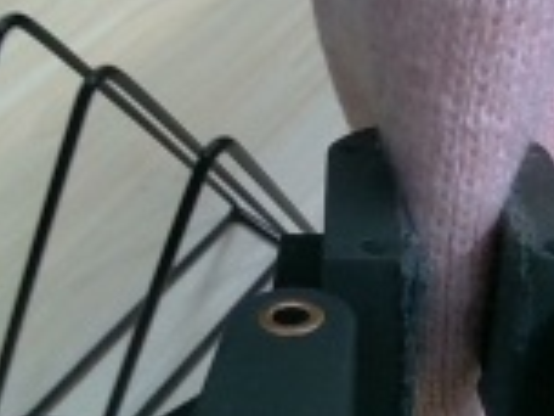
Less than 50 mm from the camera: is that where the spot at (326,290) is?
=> No
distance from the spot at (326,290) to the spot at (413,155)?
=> Around 18 mm.
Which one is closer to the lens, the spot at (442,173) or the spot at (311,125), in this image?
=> The spot at (442,173), I think.
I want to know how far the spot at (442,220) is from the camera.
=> 86 mm from the camera.
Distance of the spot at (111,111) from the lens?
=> 402 mm, roughly.
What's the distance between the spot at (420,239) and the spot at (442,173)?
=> Looks like 9 mm.
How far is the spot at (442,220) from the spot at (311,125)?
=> I'd say 322 mm.
